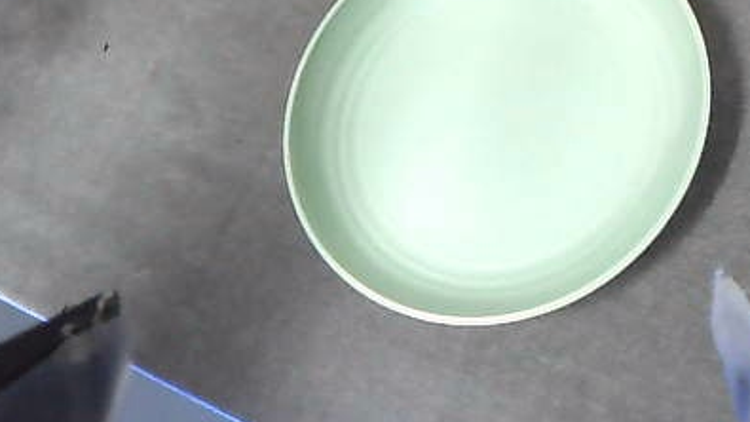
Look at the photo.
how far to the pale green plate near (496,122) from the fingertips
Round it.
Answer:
The pale green plate near (496,122) is 0.27m away.
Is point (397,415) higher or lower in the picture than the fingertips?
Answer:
In the picture, point (397,415) appears lower than the fingertips.
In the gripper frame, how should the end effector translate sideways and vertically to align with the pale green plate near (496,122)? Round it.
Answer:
It's 0.03m to the right and 0.06m down.
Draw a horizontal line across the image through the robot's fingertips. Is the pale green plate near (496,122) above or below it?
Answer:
The pale green plate near (496,122) appears above the robot's fingertips in the image.
